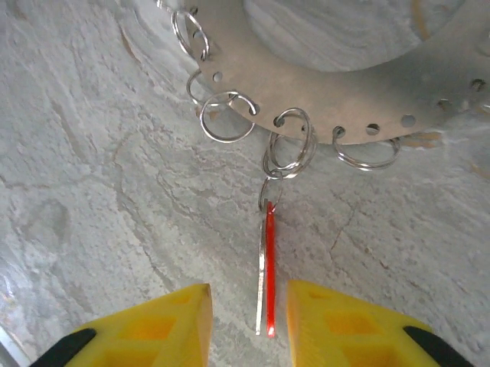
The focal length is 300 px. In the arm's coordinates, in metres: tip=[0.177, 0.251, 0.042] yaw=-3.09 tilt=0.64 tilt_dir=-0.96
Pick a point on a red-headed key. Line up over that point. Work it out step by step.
Red-headed key: at (269, 219)
Spot straight below the gripper: (273, 278)
Offset right in the image ≈ -0.001 m
Offset up in the image ≈ 0.023 m
Image right, in the arm's axes = (cos(yaw), sin(yaw)) = (cos(-3.09), sin(-3.09)) = (-0.999, -0.052)
Image up, in the arm's axes = (-sin(yaw), cos(yaw)) = (0.052, -0.999)
Move = offset right × image right + offset up × image up = -0.001 × (-0.999, -0.052) + 0.023 × (0.052, -0.999) = (0.002, -0.023) m
Target = tip + move = (0.177, 0.251) + (0.002, -0.023) = (0.179, 0.228) m
Length of the move = √(0.002² + (-0.023)²) = 0.023 m
Lined up before moving (within 0.02 m)? 0.023 ≥ 0.02, so no
